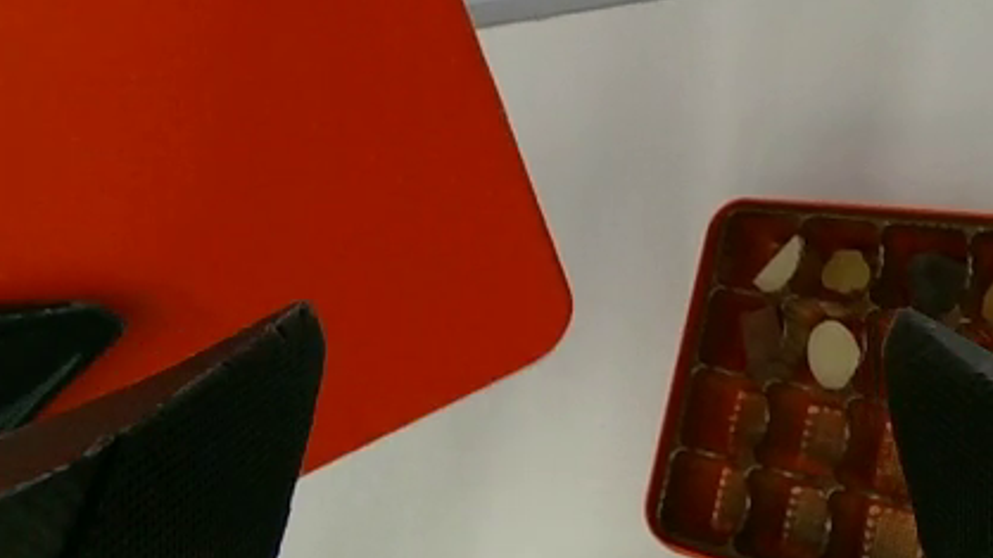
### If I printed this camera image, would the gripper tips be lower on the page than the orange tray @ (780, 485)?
no

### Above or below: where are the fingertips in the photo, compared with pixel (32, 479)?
above

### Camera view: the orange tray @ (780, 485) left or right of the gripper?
right

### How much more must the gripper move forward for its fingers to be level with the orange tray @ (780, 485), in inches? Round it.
4

